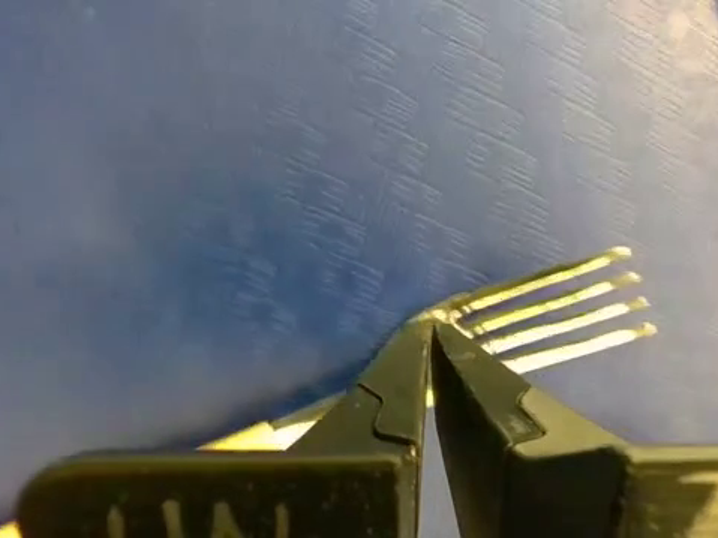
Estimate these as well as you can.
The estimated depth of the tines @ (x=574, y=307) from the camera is 136mm.
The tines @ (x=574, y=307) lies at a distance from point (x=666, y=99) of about 64mm.
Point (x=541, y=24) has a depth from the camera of 126mm.
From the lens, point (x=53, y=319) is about 127mm away.
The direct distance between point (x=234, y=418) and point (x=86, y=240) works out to 59mm.
